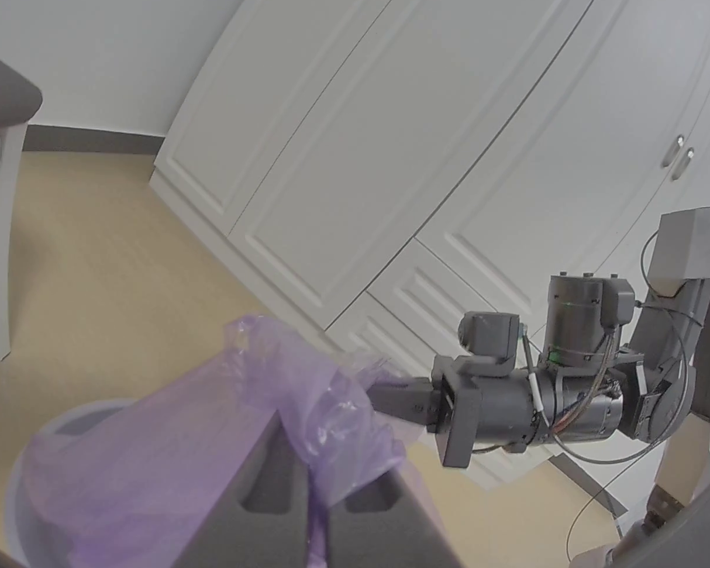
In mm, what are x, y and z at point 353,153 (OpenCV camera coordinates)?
(2, -310, 689)

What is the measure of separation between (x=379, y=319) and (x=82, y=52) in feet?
3.663

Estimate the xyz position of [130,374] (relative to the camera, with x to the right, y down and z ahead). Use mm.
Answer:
(-403, 181, 464)

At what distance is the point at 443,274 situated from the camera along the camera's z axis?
0.725 m

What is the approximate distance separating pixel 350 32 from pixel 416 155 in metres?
0.355

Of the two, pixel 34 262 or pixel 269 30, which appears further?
pixel 269 30

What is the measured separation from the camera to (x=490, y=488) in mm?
895

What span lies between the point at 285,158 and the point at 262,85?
220 mm

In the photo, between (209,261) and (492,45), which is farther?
(209,261)

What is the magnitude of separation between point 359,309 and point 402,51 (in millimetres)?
648

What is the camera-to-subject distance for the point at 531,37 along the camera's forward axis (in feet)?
1.668

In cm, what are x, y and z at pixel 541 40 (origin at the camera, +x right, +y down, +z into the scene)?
(45.1, -52.4, 50.6)

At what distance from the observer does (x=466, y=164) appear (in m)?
0.640

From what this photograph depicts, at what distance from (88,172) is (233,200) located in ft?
1.659

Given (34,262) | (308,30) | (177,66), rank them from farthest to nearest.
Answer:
1. (177,66)
2. (308,30)
3. (34,262)

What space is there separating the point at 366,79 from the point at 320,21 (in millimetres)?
211

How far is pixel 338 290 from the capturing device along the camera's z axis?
0.804 m

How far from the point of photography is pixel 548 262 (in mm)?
663

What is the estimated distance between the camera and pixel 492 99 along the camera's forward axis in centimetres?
58.0

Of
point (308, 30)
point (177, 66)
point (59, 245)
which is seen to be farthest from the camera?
point (177, 66)

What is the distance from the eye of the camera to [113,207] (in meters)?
0.688

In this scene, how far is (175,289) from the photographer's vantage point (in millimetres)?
681

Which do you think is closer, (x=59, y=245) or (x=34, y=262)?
(x=34, y=262)
